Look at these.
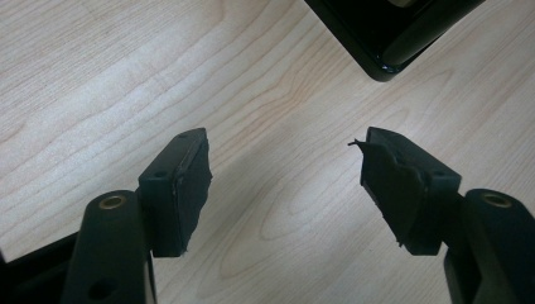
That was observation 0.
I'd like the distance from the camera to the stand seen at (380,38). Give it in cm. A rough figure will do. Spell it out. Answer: seventeen centimetres
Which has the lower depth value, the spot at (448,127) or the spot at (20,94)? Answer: the spot at (20,94)
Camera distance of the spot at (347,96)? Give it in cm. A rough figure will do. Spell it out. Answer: eighteen centimetres
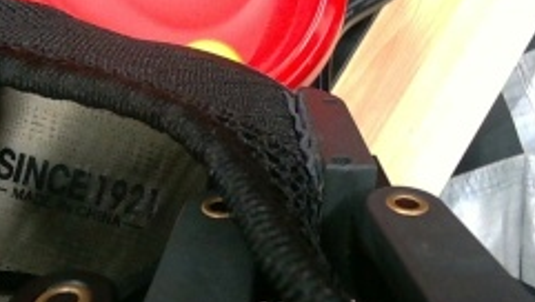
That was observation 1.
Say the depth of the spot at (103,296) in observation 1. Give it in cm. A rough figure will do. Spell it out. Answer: six centimetres
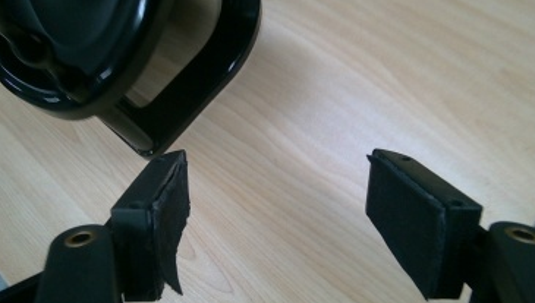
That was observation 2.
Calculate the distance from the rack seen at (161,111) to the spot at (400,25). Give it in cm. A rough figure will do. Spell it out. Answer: twenty-three centimetres
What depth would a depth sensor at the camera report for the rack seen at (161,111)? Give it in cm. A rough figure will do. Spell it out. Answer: twenty-eight centimetres
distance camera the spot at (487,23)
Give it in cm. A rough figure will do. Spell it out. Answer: twenty-nine centimetres
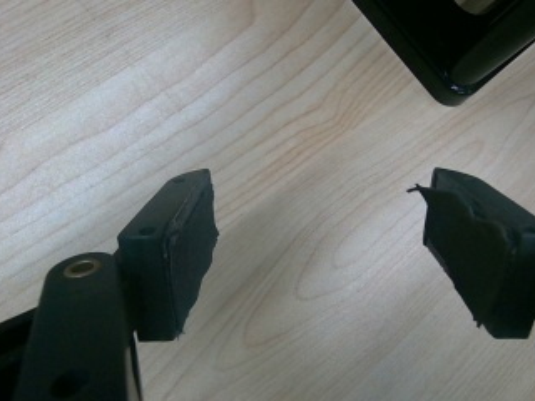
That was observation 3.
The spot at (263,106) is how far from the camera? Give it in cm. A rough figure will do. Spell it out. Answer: seventeen centimetres
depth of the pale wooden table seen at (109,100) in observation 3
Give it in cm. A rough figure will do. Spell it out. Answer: seventeen centimetres
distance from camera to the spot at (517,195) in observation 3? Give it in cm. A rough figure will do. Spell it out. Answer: eighteen centimetres
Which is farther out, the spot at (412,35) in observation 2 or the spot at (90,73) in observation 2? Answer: the spot at (412,35) in observation 2
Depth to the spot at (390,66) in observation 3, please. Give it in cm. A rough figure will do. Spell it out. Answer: eighteen centimetres
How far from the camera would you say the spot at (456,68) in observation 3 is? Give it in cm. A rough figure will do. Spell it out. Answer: seventeen centimetres
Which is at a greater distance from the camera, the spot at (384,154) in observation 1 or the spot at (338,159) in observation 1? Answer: the spot at (384,154) in observation 1
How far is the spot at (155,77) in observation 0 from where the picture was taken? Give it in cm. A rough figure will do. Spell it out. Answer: sixteen centimetres
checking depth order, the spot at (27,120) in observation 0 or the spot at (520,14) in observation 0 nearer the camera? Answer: the spot at (27,120) in observation 0
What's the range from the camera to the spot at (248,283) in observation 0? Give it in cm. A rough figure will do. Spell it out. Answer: fifteen centimetres
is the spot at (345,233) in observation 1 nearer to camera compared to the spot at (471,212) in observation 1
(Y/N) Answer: Y
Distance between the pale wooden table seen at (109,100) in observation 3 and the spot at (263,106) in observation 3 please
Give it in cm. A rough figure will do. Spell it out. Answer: seven centimetres
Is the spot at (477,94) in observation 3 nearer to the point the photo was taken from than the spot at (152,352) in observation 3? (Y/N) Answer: N
